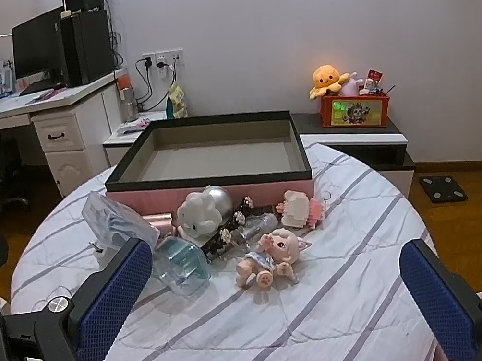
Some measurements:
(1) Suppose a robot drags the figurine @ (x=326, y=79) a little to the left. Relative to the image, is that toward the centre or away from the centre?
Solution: toward the centre
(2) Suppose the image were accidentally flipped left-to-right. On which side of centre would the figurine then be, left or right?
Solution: left
